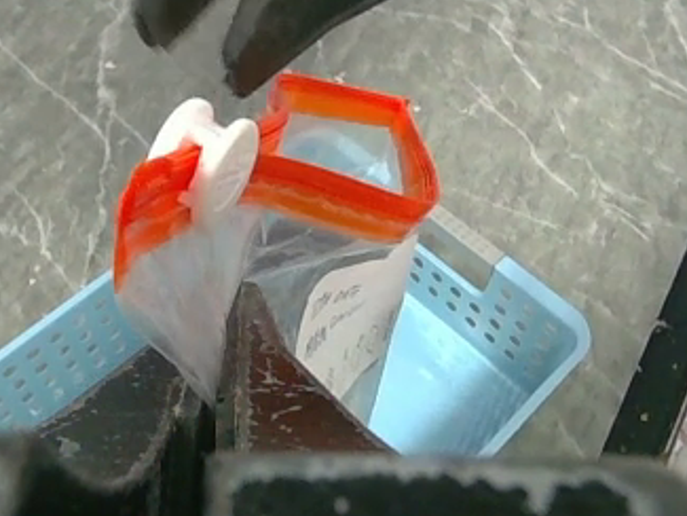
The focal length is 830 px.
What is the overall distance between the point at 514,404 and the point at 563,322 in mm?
84

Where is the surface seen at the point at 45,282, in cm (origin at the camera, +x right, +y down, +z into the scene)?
(-20.0, 1.6, 54.1)

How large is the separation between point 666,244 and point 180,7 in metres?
0.47

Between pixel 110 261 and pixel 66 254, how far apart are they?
0.104 ft

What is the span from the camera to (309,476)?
0.04 m

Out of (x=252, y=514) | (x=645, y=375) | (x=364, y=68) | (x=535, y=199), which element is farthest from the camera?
(x=364, y=68)

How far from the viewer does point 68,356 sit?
46.2 centimetres

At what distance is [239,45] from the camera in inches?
6.33

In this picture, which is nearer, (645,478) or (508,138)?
(645,478)

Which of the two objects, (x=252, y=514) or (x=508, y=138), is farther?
(x=508, y=138)

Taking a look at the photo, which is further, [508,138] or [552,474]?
[508,138]

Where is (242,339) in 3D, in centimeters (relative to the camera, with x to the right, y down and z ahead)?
(-1.5, 1.2, 12.5)

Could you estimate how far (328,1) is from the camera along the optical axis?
172mm

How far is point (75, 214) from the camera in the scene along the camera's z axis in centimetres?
57.3

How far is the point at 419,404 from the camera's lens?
1.642 feet

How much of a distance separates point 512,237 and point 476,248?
113 millimetres

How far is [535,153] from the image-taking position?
61.3cm

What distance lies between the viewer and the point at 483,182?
0.60m

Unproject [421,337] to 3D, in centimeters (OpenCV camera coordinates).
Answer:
(4.7, 4.8, 52.5)

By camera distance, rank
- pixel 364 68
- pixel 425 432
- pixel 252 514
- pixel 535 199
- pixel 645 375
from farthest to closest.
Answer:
pixel 364 68 > pixel 535 199 > pixel 645 375 > pixel 425 432 > pixel 252 514

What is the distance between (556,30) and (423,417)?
1.188 feet

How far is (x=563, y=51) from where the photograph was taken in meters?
0.67

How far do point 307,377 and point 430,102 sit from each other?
21.64 inches
